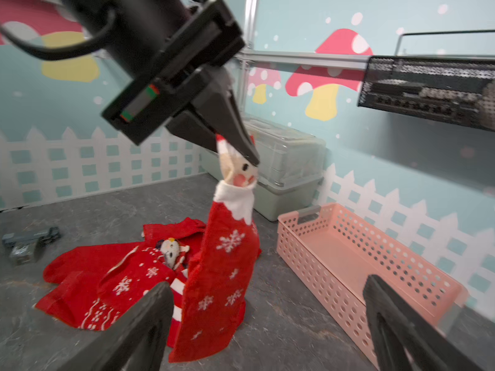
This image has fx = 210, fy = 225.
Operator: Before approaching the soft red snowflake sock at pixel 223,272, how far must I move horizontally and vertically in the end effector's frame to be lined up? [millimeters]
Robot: left: 33 mm / down: 47 mm
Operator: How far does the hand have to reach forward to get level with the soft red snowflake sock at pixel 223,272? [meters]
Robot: 0.054 m
